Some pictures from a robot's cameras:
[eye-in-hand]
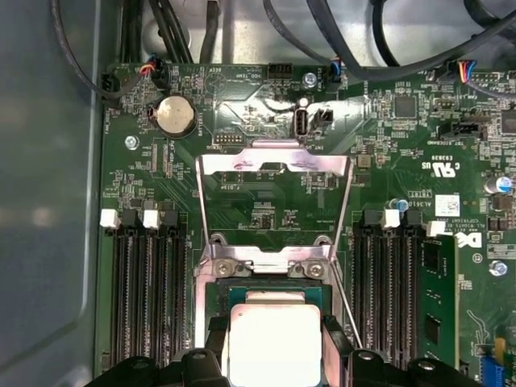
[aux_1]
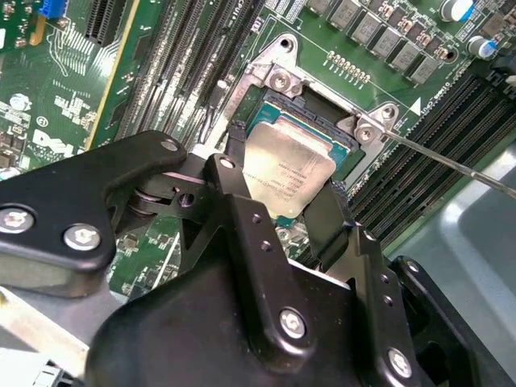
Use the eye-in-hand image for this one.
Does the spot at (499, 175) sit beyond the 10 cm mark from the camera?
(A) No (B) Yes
B
